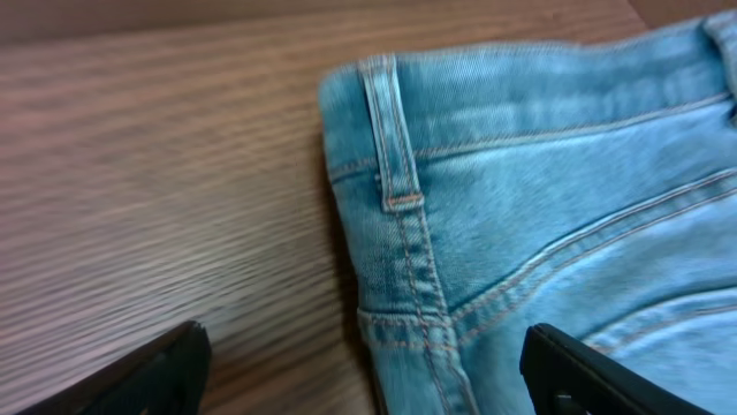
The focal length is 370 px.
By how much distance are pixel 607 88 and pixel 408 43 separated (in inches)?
4.31

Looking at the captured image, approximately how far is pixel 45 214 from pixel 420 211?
12.8cm

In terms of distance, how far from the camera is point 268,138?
0.540 feet

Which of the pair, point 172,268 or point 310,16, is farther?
point 310,16

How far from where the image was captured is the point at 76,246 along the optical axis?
0.13 m

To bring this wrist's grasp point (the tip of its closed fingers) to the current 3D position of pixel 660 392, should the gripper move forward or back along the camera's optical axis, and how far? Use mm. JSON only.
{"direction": "back", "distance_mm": 35}

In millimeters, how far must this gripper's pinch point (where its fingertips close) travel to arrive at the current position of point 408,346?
26

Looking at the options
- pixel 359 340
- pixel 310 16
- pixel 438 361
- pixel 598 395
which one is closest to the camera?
pixel 598 395

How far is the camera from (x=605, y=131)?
0.474 feet

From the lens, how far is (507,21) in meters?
0.25

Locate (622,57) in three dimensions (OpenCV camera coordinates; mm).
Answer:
(101, -58, 145)

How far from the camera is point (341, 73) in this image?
0.12 m

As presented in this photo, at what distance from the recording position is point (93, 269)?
0.414ft

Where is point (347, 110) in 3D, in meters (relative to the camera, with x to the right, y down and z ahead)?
(-0.006, -0.030, 0.118)

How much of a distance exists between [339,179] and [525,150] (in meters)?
0.07

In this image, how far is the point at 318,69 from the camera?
0.19 m

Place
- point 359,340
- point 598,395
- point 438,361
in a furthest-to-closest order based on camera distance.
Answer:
point 359,340 > point 438,361 > point 598,395

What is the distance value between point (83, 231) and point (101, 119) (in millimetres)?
46

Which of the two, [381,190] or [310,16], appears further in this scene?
[310,16]

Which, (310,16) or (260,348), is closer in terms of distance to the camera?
(260,348)

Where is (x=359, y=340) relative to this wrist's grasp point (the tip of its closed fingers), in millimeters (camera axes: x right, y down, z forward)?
(-2, 18, 51)

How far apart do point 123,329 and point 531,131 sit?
155mm

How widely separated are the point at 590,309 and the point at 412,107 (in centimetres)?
10.2

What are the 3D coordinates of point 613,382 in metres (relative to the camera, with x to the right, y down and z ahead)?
(0.042, 0.030, 0.063)

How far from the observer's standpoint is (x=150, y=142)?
0.15m

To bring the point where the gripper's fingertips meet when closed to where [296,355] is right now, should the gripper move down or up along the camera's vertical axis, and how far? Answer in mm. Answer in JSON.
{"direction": "down", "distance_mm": 20}

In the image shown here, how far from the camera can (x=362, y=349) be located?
144 mm
